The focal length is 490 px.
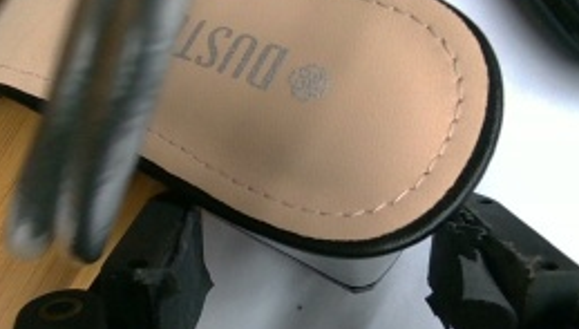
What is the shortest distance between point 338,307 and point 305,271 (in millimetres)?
14

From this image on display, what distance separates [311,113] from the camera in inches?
3.41

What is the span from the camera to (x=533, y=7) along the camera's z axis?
0.469ft

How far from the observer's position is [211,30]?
0.321 ft

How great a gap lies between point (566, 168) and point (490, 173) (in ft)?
0.07

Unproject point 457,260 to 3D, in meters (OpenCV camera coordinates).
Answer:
(0.030, 0.017, 0.086)

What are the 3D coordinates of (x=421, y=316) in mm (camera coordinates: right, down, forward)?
(37, 42, 133)

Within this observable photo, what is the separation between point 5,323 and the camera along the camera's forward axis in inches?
5.39

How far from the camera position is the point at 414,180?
0.256 ft

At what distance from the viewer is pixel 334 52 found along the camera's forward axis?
0.09 meters

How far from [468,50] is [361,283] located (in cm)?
7.4

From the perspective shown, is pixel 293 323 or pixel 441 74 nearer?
pixel 441 74

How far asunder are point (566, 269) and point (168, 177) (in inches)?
2.66

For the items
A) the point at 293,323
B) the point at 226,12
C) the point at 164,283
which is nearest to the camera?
the point at 164,283

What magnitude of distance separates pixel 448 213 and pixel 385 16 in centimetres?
3.7

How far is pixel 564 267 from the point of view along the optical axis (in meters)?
0.07

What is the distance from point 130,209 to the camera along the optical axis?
13.0 centimetres

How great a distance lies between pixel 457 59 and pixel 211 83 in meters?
0.04

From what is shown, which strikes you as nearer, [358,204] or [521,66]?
[358,204]

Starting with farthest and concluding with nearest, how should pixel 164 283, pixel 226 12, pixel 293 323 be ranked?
pixel 293 323 > pixel 226 12 > pixel 164 283

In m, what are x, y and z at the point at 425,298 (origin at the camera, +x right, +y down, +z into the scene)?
(0.037, 0.037, 0.130)

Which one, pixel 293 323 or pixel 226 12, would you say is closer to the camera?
pixel 226 12

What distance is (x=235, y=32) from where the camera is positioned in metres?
0.10
